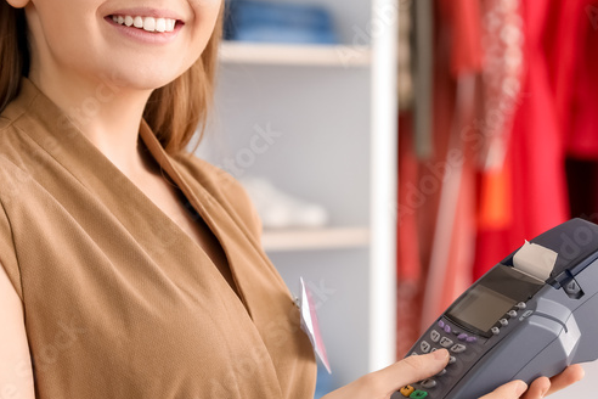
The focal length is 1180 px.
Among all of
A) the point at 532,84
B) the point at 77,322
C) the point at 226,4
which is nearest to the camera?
the point at 77,322

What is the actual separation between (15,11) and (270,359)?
1.31 feet

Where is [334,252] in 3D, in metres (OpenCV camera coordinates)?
(0.07, 0.11, 2.45)

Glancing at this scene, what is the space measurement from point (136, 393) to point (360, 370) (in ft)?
4.92

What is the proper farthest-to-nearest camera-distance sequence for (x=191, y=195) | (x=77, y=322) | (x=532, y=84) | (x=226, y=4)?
(x=532, y=84) → (x=226, y=4) → (x=191, y=195) → (x=77, y=322)

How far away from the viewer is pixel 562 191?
276 centimetres

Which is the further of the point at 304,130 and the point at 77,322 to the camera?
the point at 304,130

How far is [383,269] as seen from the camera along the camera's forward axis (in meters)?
2.41

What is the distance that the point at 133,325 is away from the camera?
0.95 m

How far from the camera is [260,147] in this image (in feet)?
8.49

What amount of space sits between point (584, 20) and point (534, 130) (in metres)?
0.32

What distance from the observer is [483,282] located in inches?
42.8

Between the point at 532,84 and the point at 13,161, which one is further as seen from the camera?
the point at 532,84

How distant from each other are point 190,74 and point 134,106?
16 centimetres

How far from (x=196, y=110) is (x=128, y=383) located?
1.35 feet

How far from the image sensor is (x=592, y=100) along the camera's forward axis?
109 inches

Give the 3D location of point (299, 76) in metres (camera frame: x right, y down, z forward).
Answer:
(0.00, -0.26, 2.53)

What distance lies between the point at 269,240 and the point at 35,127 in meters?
1.24

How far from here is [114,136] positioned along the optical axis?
43.6 inches

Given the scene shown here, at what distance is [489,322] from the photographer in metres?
1.01

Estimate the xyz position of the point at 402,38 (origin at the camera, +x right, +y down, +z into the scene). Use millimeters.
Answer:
(225, -349, 2548)

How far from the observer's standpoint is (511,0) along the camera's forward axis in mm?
2586

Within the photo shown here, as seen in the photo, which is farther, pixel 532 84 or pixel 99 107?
pixel 532 84
